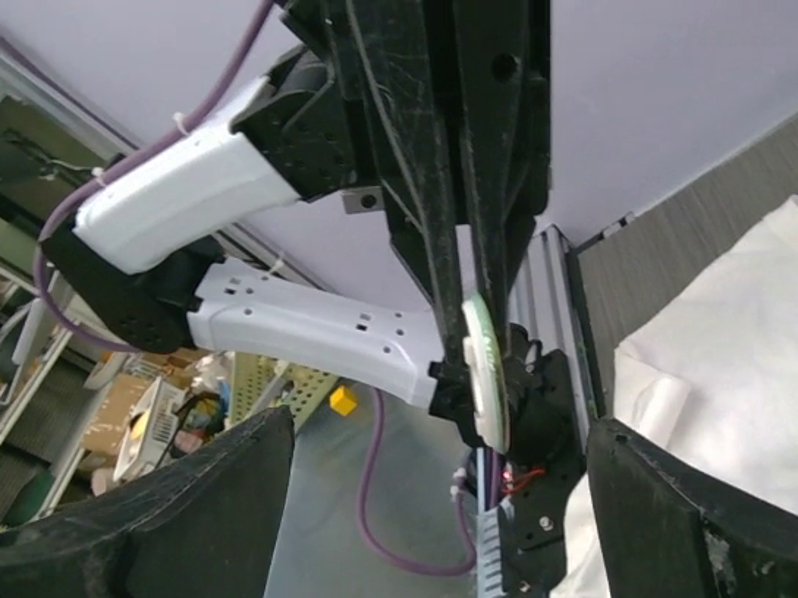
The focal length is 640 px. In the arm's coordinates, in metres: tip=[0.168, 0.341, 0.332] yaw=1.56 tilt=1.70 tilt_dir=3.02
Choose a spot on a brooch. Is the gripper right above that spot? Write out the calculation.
Brooch: at (487, 373)
Where the gripper would land: below the image
Error right in the image ≈ 0.014 m
Error up in the image ≈ 0.012 m
Image right, in the arm's axes = (cos(yaw), sin(yaw)) = (cos(1.56), sin(1.56)) = (0.011, 1.000)
Image up, in the arm's axes = (-sin(yaw), cos(yaw)) = (-1.000, 0.011)
Move = error right * image right + error up * image up = 0.014 * (0.011, 1.000) + 0.012 * (-1.000, 0.011) = (-0.012, 0.014) m
New position = tip + move = (0.168, 0.341) + (-0.012, 0.014) = (0.156, 0.355) m
Length of the move = sqrt((-0.012)^2 + 0.014^2) = 0.018 m
Lined up (within 0.02 m)? 0.018 < 0.02, so yes
